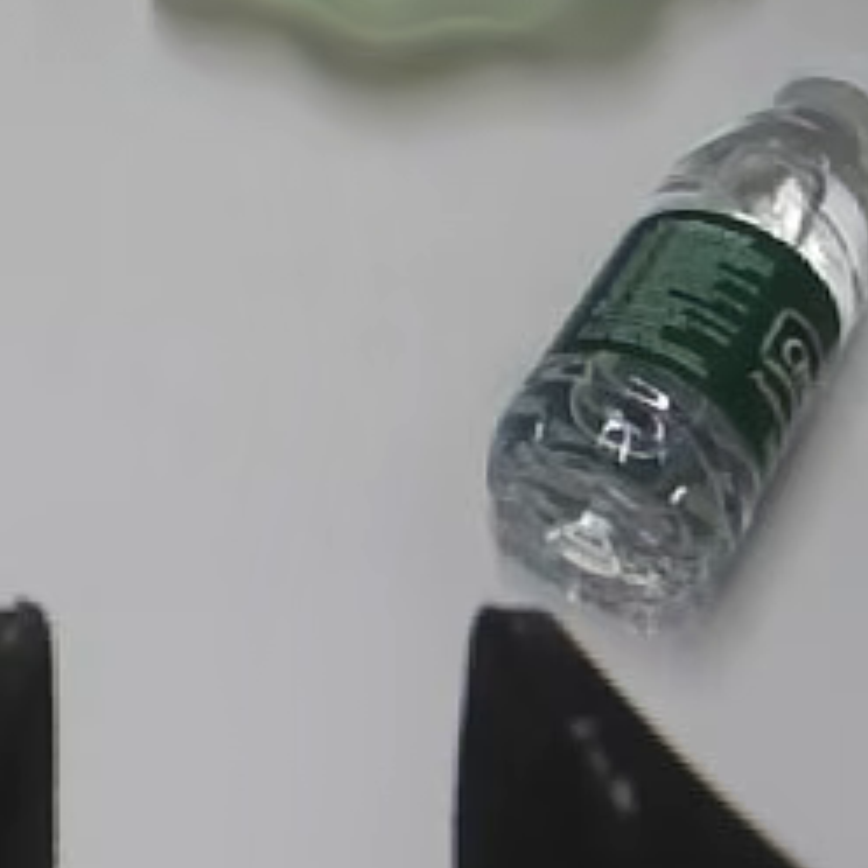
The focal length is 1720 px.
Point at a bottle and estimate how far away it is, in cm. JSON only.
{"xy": [638, 446], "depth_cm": 37.1}
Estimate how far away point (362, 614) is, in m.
0.401
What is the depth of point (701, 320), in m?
0.388
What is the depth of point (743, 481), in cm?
38.0
